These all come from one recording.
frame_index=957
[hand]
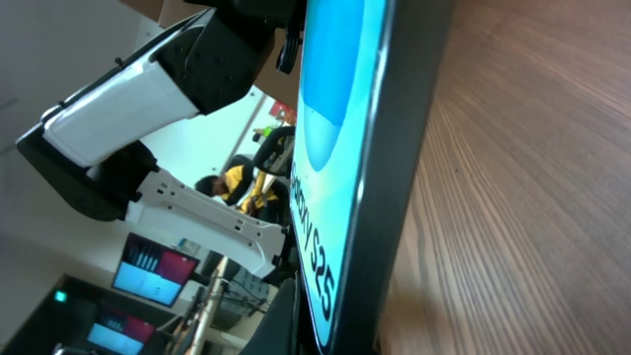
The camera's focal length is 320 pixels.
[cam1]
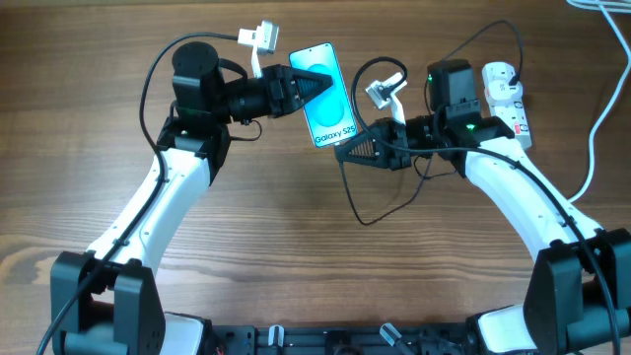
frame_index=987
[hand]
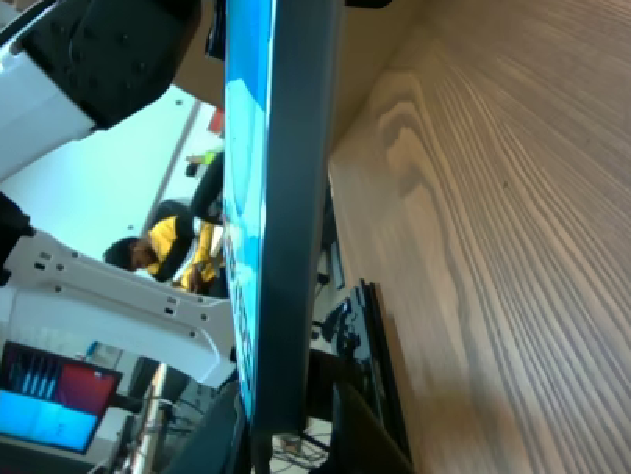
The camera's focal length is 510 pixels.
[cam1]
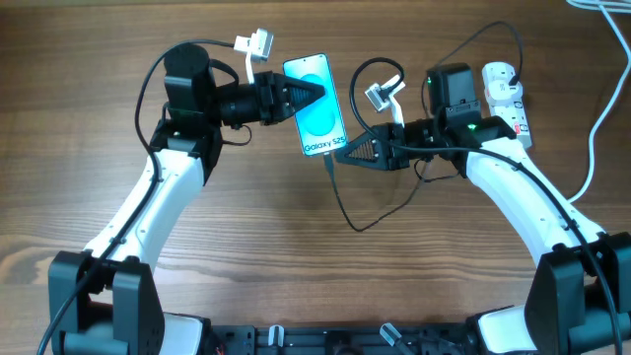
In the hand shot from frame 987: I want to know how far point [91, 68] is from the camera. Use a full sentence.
The z-distance from the camera to point [91, 68] is 24.0 cm.
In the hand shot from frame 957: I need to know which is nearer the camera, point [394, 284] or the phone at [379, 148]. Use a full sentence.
Between point [394, 284] and the phone at [379, 148], the one more in the foreground is the phone at [379, 148].
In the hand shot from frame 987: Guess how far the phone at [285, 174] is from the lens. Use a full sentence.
The depth at the phone at [285, 174] is 5.7 cm.
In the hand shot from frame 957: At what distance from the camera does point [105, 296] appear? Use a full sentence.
The distance from the camera to point [105, 296] is 348.5 cm.
